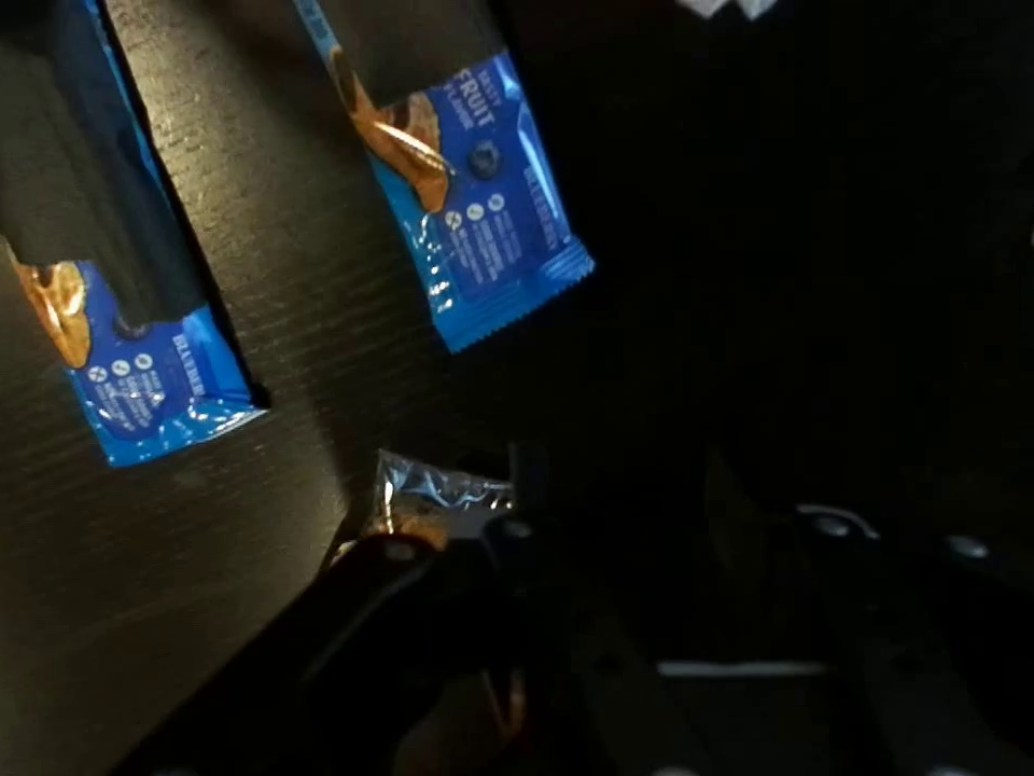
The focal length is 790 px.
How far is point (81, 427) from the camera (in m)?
0.25
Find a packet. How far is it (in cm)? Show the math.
Pixel: (453, 143)
Edges: (376, 176), (529, 109)
Span in the image = sqrt((529 - 376)**2 + (176 - 109)**2) = 167 px
Physical span ~ 4.4 cm
Distance = focal length * physical span / span in the image = 790 * 4.4 / 167 = 20.8 cm
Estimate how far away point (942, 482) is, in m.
0.30
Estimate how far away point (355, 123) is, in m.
0.20
